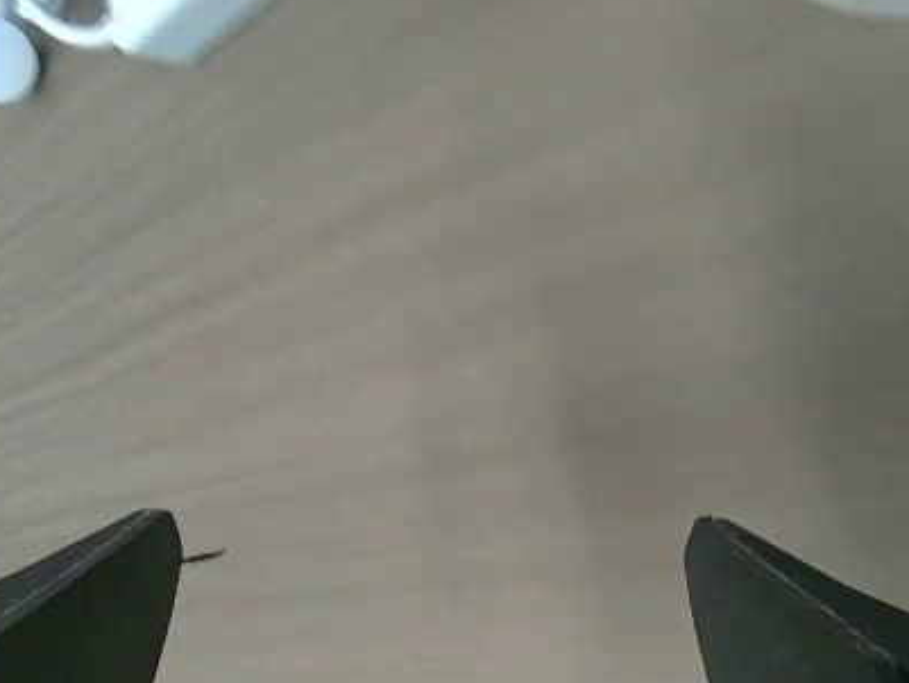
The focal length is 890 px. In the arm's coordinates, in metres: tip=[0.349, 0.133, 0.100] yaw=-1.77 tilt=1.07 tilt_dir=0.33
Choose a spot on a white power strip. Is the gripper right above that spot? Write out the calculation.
White power strip: pixel (175, 3)
Going straight down, the gripper lands at: (669, 507)
Error right in the picture ≈ -0.166 m
Error up in the picture ≈ 0.159 m
Picture right, in the arm's axes = (cos(yaw), sin(yaw)) = (cos(-1.77), sin(-1.77)) = (-0.198, -0.980)
Picture up, in the arm's axes = (-sin(yaw), cos(yaw)) = (0.980, -0.198)
Move = error right × picture right + error up × picture up = -0.166 × (-0.198, -0.980) + 0.159 × (0.980, -0.198) = (0.189, 0.131) m
Goal = tip + move = (0.349, 0.133) + (0.189, 0.131) = (0.538, 0.264) m
Distance to move = √(0.189² + 0.131²) = 0.230 m
Lined up (within 0.02 m)? 0.230 ≥ 0.02, so no
